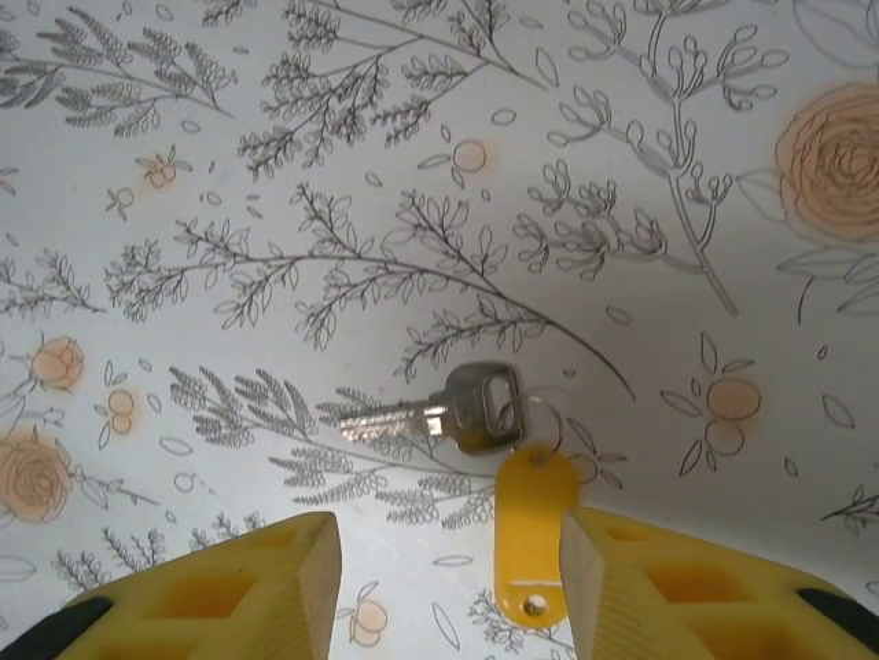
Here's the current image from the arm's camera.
**Question:** Is the silver key within a radius of 120mm around the gripper fingertips? Write 1 for yes and 0 for no.
**Answer:** 1

